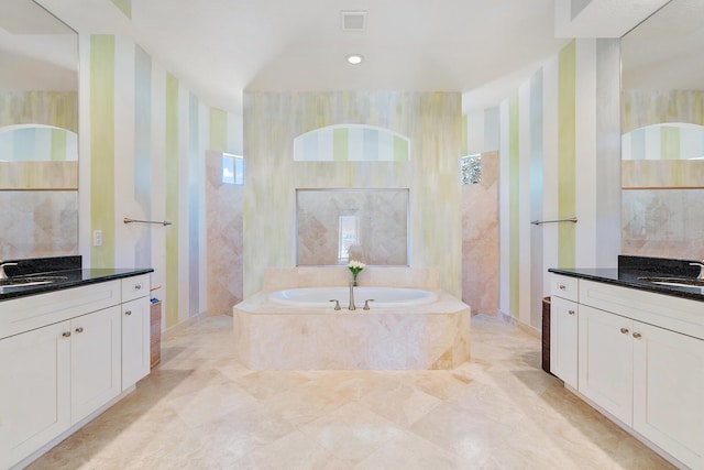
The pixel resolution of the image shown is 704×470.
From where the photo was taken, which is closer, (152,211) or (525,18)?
(525,18)

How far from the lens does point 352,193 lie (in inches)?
149

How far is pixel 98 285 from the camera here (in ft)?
5.90

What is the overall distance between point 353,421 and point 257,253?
2.22 metres

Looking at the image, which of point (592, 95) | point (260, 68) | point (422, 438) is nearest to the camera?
point (422, 438)

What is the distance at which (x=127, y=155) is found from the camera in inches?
107

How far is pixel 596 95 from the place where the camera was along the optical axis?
2.54 m

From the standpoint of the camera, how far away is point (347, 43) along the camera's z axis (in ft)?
8.90

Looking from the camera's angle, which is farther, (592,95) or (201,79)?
(201,79)

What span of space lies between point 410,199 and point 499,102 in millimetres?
1780

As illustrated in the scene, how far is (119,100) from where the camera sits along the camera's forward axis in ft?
8.77

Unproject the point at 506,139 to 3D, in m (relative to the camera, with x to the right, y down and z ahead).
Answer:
(1.88, -1.16, 3.87)

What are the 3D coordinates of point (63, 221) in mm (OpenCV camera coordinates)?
(-2084, -95, 2295)

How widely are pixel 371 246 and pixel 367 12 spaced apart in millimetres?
2329

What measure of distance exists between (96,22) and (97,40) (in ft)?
0.76

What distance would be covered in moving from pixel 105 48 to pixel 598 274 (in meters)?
4.00

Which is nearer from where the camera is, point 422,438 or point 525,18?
point 422,438

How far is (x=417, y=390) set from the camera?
2.21 meters

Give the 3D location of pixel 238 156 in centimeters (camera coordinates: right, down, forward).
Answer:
(-161, -110, 449)

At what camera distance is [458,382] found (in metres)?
2.33

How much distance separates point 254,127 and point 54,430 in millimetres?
2993

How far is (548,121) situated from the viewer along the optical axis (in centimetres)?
309

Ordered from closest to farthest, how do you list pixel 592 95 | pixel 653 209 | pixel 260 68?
pixel 653 209, pixel 592 95, pixel 260 68
